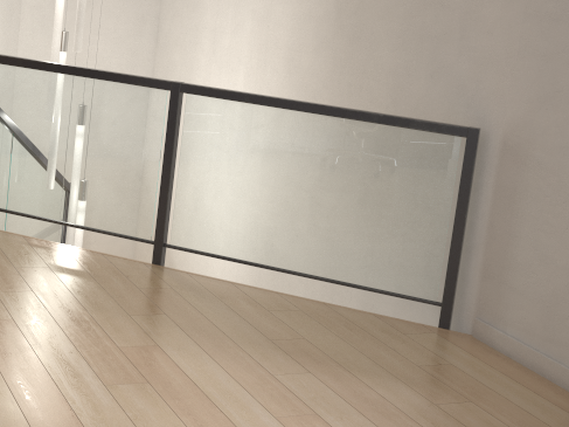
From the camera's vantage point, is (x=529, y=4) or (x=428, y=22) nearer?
(x=529, y=4)

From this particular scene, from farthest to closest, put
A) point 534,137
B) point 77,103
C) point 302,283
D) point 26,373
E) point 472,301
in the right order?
point 302,283 > point 77,103 > point 472,301 > point 534,137 > point 26,373

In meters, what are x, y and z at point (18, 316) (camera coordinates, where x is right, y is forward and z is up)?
(-1.18, 4.57, -0.45)

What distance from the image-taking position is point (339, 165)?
5.27 meters

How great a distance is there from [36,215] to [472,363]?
8.43 ft

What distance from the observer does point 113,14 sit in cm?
875

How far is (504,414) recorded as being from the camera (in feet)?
14.0

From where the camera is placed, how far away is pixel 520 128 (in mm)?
4879

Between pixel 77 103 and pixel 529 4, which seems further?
pixel 77 103

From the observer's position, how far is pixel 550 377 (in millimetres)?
4705

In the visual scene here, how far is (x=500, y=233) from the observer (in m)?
5.01

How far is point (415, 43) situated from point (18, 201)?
2403 millimetres

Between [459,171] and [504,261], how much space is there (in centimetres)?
54

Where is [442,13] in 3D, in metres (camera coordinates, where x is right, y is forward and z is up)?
(0.82, 5.39, 1.04)

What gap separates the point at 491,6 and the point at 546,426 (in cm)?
202

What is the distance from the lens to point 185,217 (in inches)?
219

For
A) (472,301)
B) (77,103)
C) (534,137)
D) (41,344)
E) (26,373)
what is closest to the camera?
(26,373)

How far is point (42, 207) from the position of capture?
5.82m

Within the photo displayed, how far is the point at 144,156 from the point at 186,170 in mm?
255

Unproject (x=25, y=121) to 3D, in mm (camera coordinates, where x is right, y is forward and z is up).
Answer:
(-1468, 5766, 520)

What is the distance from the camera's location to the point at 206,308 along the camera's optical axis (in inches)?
198

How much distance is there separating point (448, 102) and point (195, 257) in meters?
3.34

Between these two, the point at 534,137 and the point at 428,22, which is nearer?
the point at 534,137
